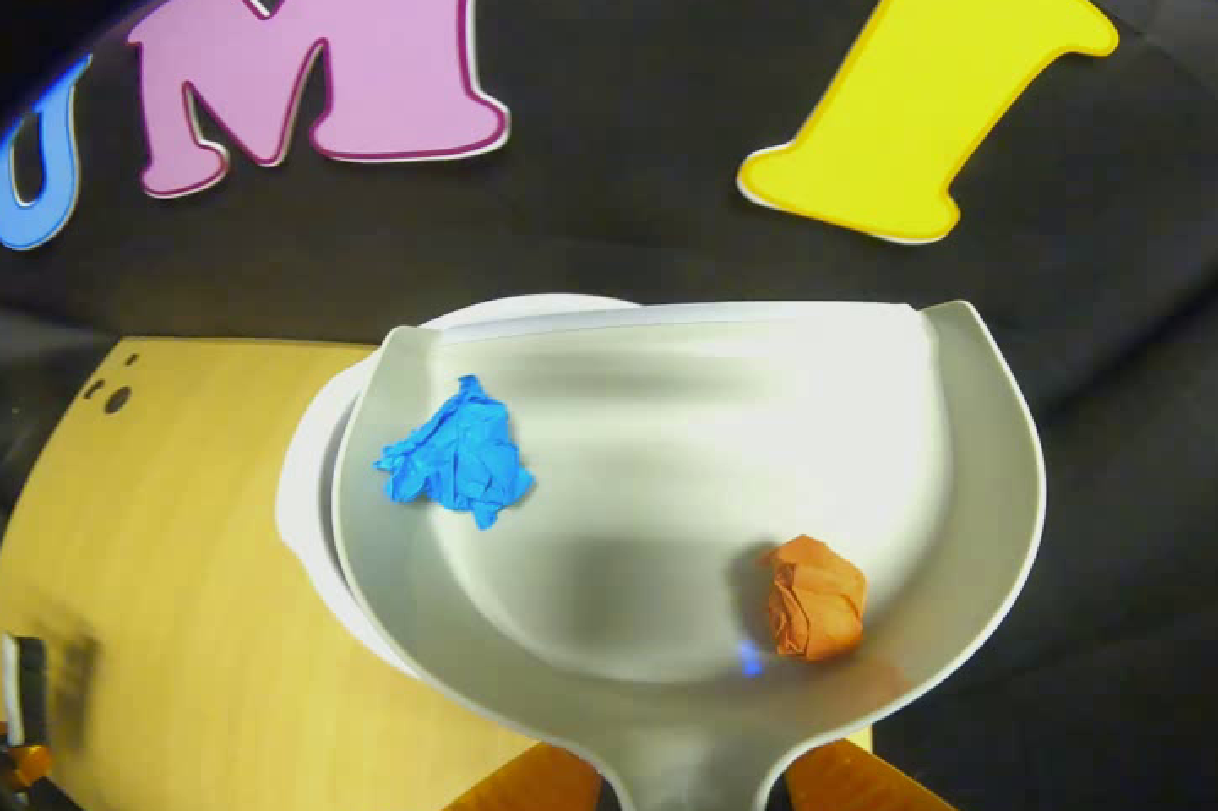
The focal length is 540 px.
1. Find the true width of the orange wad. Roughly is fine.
3cm
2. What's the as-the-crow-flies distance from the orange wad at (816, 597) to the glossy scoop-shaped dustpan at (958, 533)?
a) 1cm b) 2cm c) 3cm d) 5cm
d
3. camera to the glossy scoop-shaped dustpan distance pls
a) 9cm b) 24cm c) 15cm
c
